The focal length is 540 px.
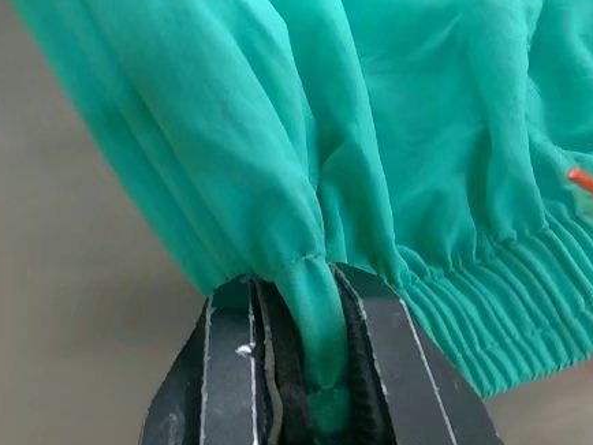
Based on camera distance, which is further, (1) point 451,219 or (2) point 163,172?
(1) point 451,219

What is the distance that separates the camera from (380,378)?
6.6 centimetres

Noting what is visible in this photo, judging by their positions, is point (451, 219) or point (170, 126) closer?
point (170, 126)

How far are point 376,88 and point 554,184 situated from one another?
0.142ft

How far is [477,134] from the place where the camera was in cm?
11.9

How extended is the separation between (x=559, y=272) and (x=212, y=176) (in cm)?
7.3

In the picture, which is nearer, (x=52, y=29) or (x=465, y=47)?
(x=52, y=29)

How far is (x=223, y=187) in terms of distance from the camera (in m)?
0.08

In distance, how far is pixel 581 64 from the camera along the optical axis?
128 mm

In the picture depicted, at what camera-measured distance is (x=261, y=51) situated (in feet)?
0.30

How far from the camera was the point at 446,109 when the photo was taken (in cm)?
12.0

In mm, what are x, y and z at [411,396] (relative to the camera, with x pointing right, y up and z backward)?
(14, -21, -65)

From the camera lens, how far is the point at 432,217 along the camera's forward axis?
11.5 cm

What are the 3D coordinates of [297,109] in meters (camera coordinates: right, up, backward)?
(0.000, 0.020, -0.097)

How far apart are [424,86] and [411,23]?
0.01 meters

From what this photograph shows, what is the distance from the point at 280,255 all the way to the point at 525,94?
7.4 centimetres

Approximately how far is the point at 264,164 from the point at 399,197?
0.142 feet

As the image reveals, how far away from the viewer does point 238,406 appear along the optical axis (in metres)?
0.06

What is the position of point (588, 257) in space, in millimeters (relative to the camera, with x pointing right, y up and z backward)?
(59, -7, -114)

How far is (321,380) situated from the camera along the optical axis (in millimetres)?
76

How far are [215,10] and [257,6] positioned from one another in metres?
0.01
